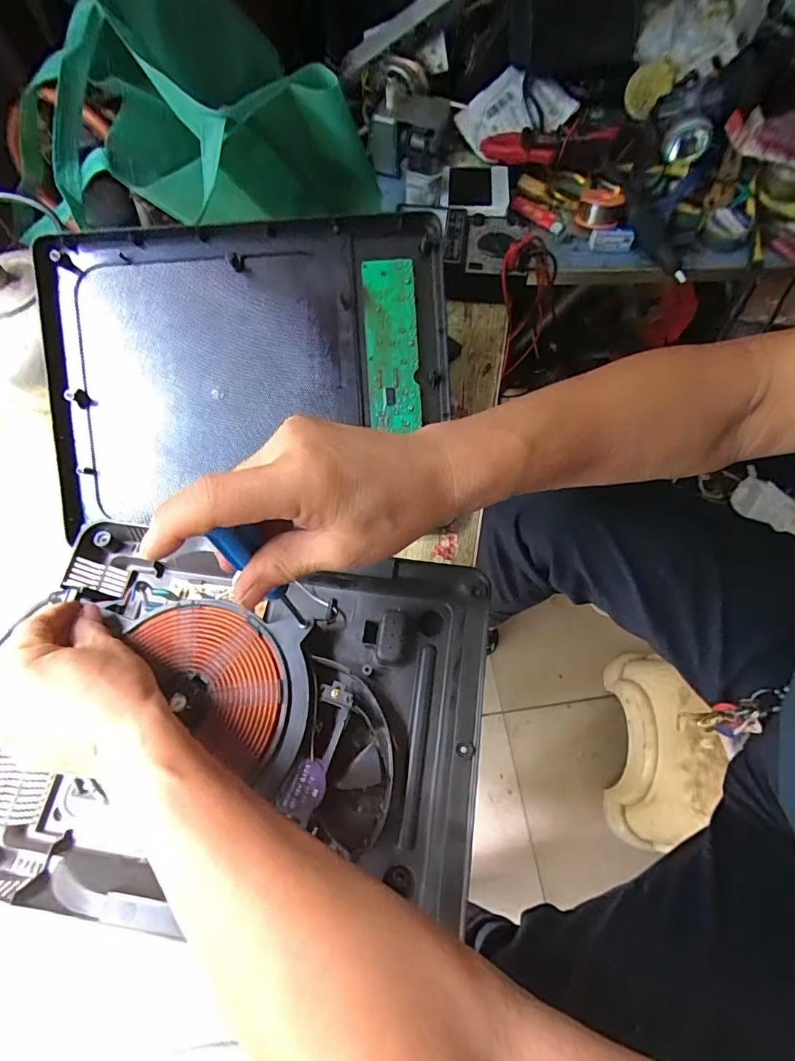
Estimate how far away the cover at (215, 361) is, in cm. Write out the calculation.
Endpoints: (46, 380), (449, 380)
Actual size ≈ 36.8 cm
Apparent size = 449 - 46 = 403 px
Focal length ≈ 480 px
Depth = focal length × actual size / apparent size = 480 × 36.8 / 403 = 43.8 cm
